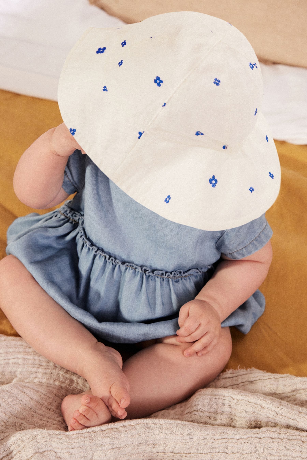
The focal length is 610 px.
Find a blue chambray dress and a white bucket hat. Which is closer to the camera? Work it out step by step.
Blue chambray dress: at (126, 258), depth ≈ 77.8 cm
White bucket hat: at (174, 118), depth ≈ 59.1 cm
Comparison: 59.1 < 77.8
Closer to the camera: white bucket hat
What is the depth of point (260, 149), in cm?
66.2
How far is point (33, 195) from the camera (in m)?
0.771
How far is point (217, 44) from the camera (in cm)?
59.8
